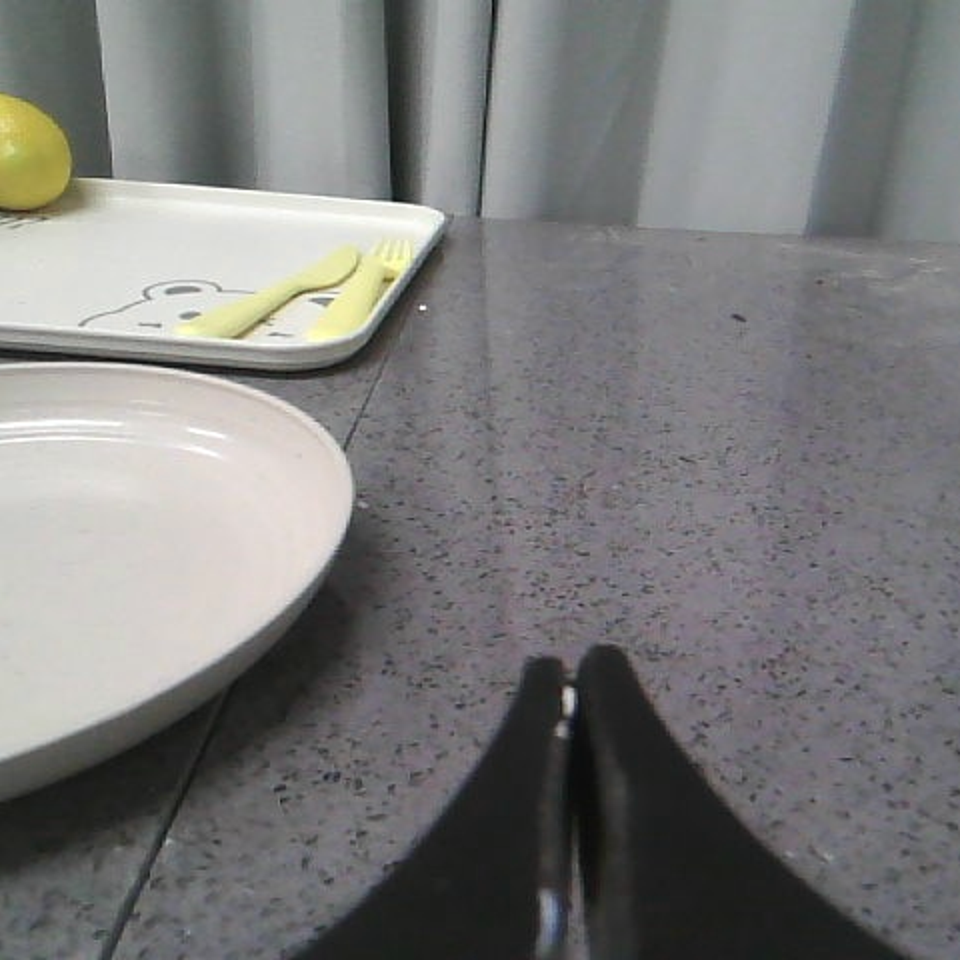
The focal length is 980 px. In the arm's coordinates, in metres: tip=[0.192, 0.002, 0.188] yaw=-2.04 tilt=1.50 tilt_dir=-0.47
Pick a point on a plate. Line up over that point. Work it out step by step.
Plate: pixel (97, 541)
Where the gripper would land: below the picture
Offset right in the picture ≈ -0.140 m
Offset up in the picture ≈ 0.157 m
Picture right, in the arm's axes = (cos(yaw), sin(yaw)) = (cos(-2.04), sin(-2.04)) = (-0.452, -0.892)
Picture up, in the arm's axes = (-sin(yaw), cos(yaw)) = (0.892, -0.452)
Move = offset right × picture right + offset up × picture up = -0.140 × (-0.452, -0.892) + 0.157 × (0.892, -0.452) = (0.203, 0.054) m
Goal = tip + move = (0.192, 0.002) + (0.203, 0.054) = (0.395, 0.056) m
Length of the move = √(0.203² + 0.054²) = 0.210 m
Lined up before the move (within 0.02 m)? 0.210 ≥ 0.02, so no
